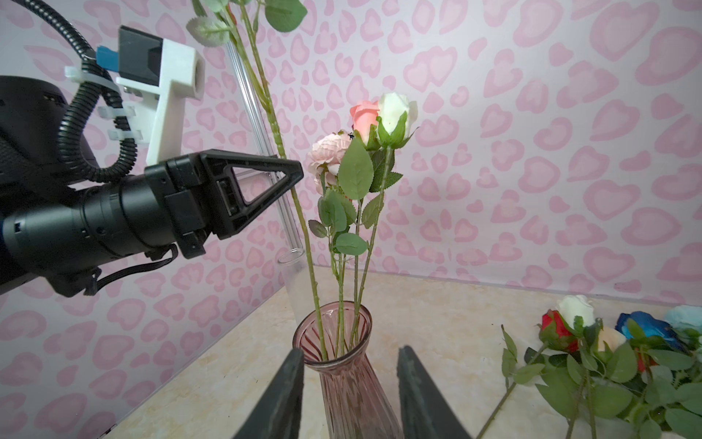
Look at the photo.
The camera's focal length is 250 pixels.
Relative to the camera, the pale pink bloom @ [328, 150] sits at a depth of 0.315 meters.
The TCP must translate sideways to align with the pale pink bloom @ [328, 150], by 0.023 meters to the left.
In the wrist camera image, the vertical offset of the pale pink bloom @ [328, 150] from the gripper's pointing line is 0.020 meters up.
